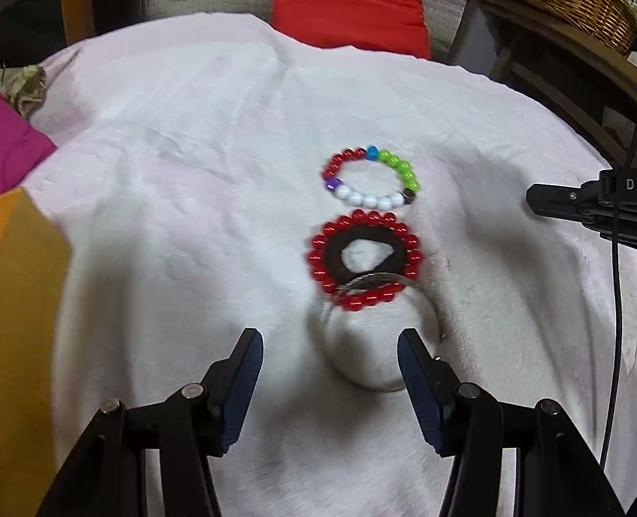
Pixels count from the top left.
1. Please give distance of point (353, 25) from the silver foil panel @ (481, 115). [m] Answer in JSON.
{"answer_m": null}
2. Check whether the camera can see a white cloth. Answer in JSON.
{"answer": true}
